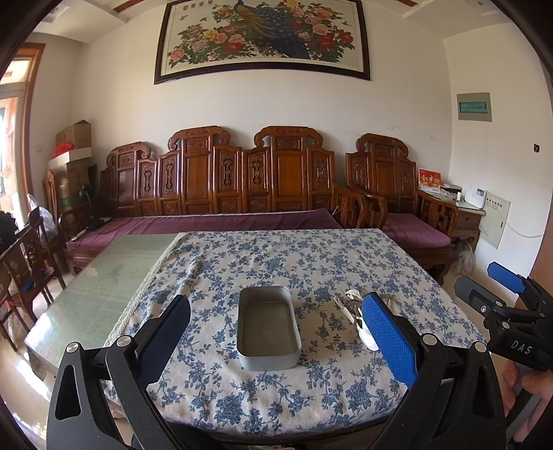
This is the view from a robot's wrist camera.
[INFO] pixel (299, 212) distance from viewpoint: 1.56 metres
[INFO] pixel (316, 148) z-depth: 1.51 metres
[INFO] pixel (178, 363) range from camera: 0.35 metres
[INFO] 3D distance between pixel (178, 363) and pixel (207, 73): 1.83 metres
